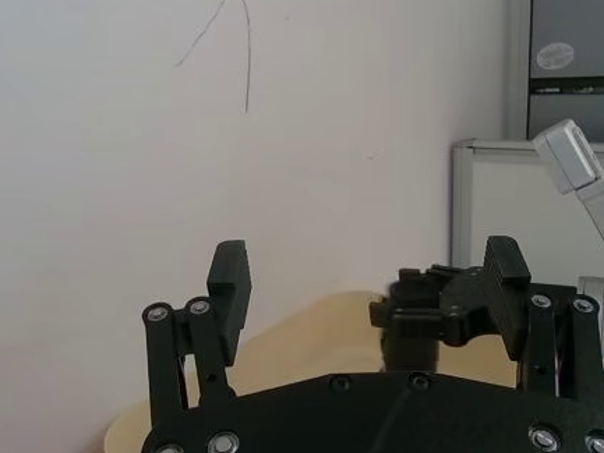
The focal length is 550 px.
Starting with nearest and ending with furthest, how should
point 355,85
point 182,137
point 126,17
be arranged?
1. point 126,17
2. point 182,137
3. point 355,85

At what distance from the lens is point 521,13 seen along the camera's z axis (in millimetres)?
876

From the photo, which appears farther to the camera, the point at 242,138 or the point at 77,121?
the point at 242,138

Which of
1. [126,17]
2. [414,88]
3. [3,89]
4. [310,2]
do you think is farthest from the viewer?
[414,88]

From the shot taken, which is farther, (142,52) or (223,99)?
(223,99)

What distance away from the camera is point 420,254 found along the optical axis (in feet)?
2.674

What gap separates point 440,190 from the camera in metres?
0.815

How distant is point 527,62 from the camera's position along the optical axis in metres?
0.890

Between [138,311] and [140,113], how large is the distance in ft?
0.531

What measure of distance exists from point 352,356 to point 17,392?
16.41 inches

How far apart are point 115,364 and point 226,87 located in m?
0.240

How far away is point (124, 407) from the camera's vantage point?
463mm

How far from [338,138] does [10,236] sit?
1.082 ft

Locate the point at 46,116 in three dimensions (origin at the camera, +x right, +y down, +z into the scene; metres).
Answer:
(-0.161, -0.070, 0.358)

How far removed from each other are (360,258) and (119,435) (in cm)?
34.7

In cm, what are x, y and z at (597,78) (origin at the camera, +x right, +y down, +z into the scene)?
(47.4, -23.7, 83.3)

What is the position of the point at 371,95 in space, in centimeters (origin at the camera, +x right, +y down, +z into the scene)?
(7.9, -14.9, 61.5)

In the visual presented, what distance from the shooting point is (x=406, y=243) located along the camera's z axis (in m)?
0.769

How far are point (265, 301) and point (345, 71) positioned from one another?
253 millimetres

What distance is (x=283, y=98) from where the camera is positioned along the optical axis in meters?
0.508

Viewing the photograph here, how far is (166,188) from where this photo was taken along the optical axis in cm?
44.5

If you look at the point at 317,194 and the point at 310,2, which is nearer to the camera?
the point at 310,2

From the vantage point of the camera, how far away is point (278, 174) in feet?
1.751
